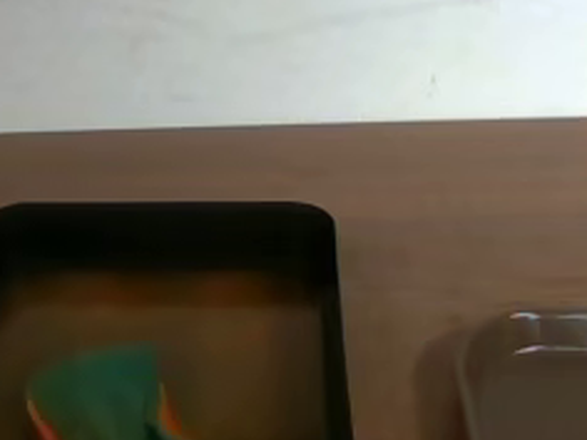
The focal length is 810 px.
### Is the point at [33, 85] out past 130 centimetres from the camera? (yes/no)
no

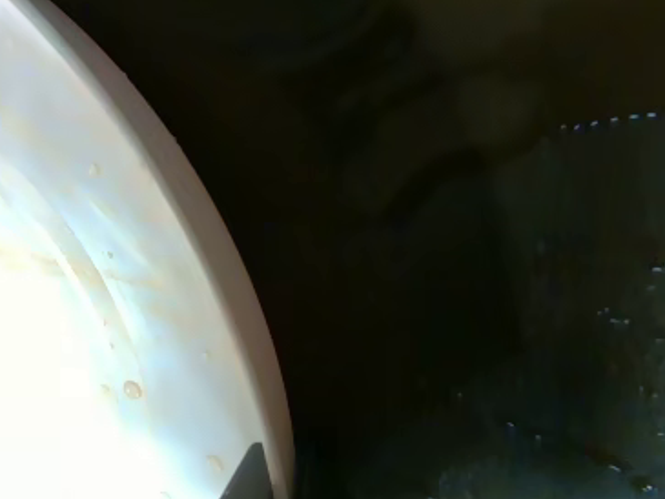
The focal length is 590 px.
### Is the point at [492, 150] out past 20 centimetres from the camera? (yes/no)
no

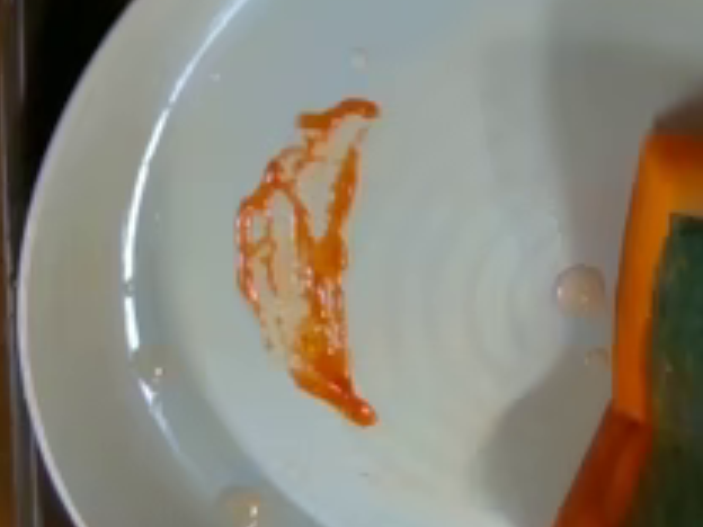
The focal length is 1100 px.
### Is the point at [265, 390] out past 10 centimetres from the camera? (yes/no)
yes

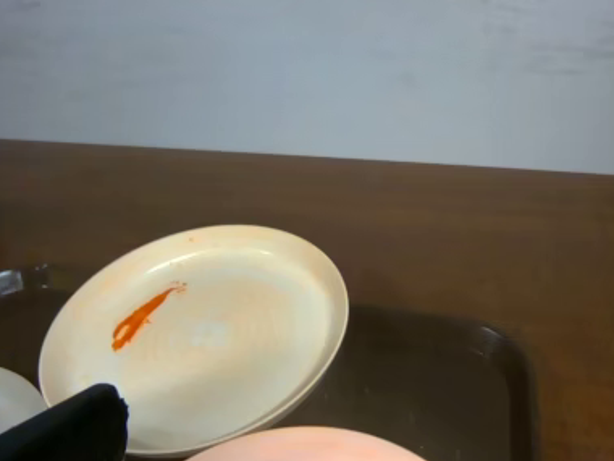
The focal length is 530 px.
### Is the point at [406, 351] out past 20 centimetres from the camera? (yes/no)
yes

